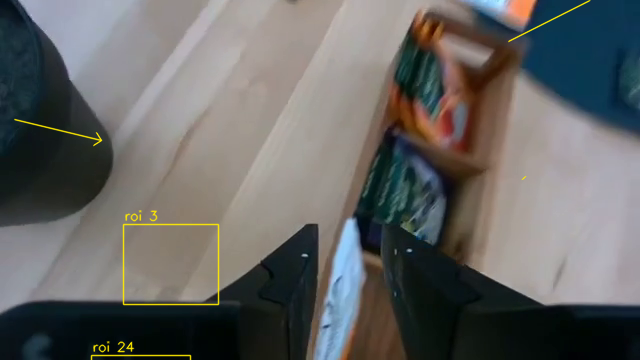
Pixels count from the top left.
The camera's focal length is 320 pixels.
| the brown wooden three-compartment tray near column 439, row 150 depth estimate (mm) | 199 |
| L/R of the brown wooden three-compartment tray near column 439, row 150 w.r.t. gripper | right |
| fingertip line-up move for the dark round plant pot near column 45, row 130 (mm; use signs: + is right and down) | -129, -30 |
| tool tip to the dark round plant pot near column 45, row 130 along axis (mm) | 39 |
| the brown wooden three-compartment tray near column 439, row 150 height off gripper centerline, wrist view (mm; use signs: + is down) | -6 |
